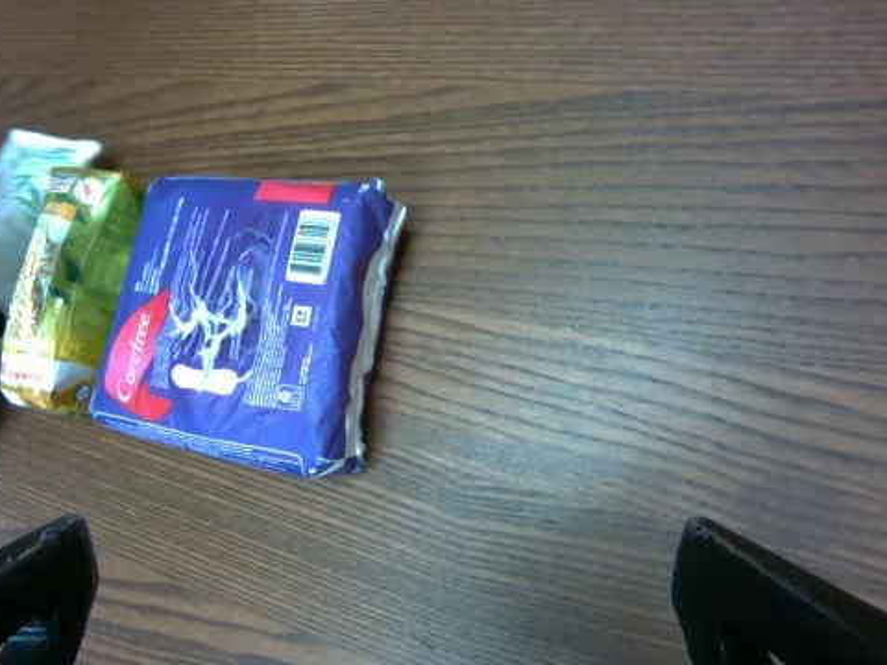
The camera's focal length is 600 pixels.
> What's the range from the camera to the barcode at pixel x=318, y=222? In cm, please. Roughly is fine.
26
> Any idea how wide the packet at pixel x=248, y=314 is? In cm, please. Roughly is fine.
12
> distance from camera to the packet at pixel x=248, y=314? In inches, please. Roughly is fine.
10
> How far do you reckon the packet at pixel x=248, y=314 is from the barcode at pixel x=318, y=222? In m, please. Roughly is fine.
0.05
